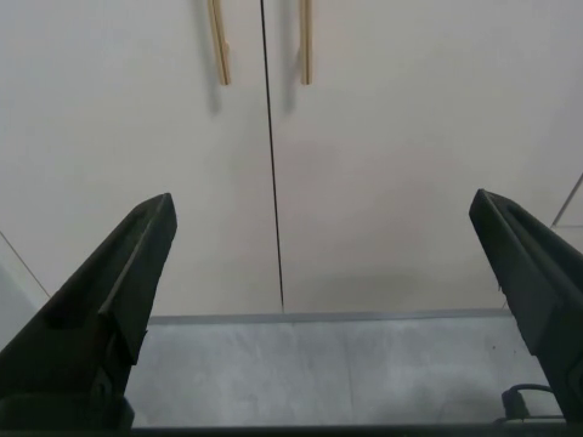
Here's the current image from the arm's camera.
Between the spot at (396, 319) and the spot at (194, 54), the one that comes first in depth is the spot at (194, 54).
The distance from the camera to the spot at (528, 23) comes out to 372 mm.
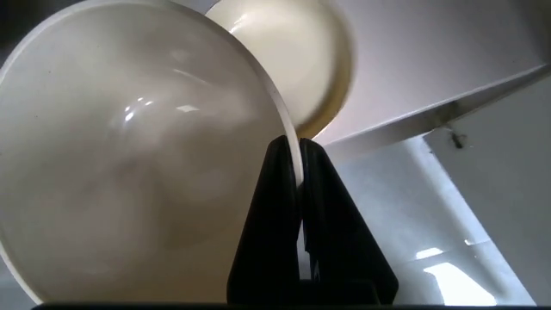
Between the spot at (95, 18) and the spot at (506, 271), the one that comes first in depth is the spot at (95, 18).
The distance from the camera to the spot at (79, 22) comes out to 129 mm.
